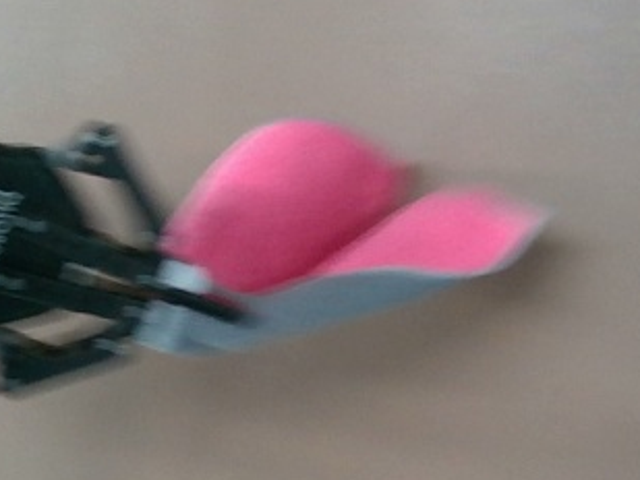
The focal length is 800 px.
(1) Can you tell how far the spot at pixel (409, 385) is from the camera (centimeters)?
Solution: Roughly 60.3cm from the viewpoint.
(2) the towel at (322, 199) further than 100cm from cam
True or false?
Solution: False.
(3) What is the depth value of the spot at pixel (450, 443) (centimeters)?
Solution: It's about 59.3cm away.
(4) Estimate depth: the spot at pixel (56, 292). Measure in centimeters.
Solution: It's 35.6cm away.
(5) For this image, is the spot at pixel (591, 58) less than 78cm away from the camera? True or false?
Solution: True.
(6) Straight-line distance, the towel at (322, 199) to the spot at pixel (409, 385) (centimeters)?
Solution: Straight line: 16.8cm.
